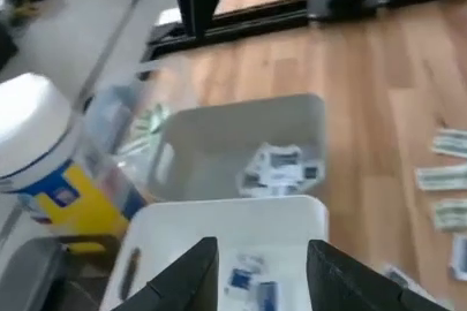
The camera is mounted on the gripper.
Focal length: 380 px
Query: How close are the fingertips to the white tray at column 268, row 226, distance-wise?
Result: 271 millimetres
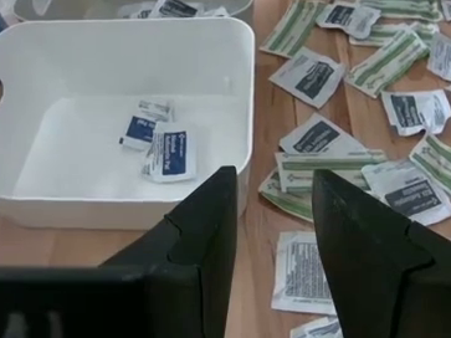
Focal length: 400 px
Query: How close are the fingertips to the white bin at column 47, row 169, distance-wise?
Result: 265 millimetres
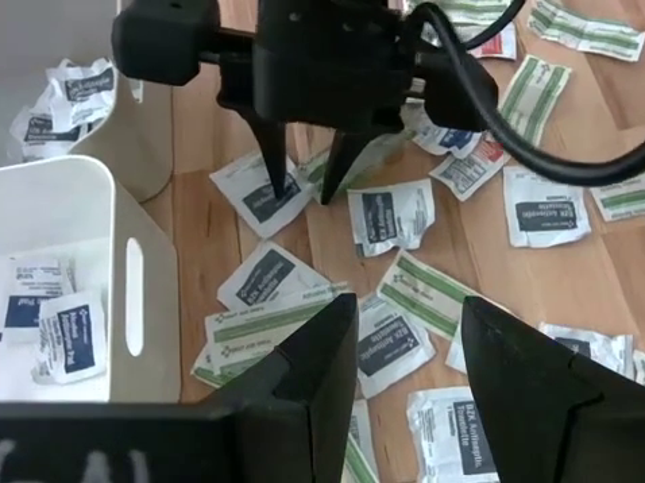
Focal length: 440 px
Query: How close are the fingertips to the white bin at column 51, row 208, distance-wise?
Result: 237 millimetres
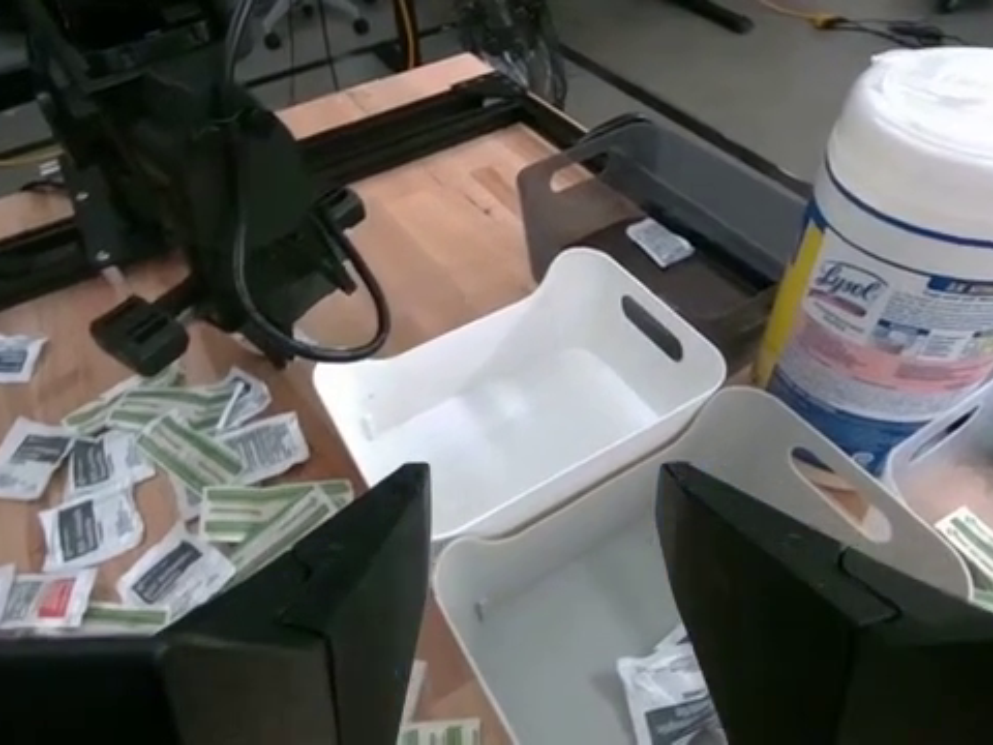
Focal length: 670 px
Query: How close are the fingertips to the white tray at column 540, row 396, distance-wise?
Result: 334 millimetres
